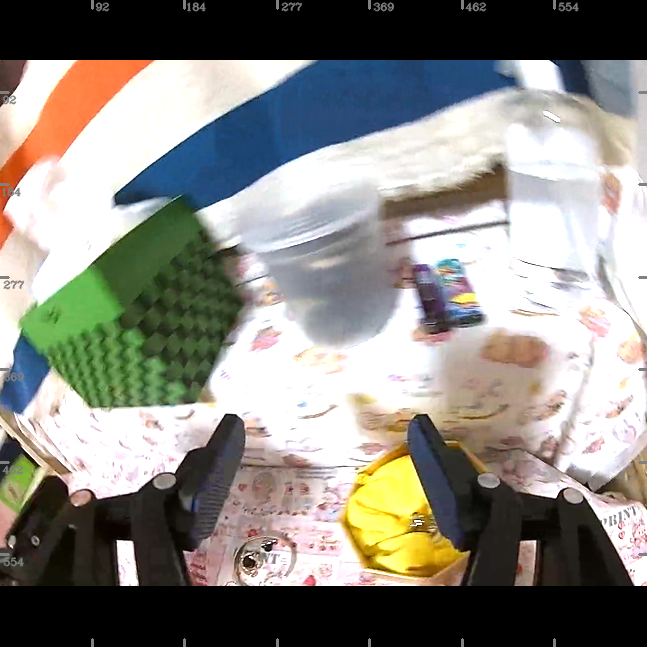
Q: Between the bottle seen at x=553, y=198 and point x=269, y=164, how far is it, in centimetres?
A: 21.5 centimetres
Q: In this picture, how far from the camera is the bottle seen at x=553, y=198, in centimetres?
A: 15.4 centimetres
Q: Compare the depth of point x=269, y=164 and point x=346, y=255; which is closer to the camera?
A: point x=346, y=255
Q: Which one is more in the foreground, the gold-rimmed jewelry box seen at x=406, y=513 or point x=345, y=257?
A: point x=345, y=257
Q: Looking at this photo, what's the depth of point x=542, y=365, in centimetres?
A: 17.2 centimetres
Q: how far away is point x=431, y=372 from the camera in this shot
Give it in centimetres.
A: 19.1 centimetres
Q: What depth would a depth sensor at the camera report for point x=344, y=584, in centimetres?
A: 19.1 centimetres
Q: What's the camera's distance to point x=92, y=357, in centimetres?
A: 20.6 centimetres
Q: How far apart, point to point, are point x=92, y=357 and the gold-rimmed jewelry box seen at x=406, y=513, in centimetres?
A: 29.3 centimetres
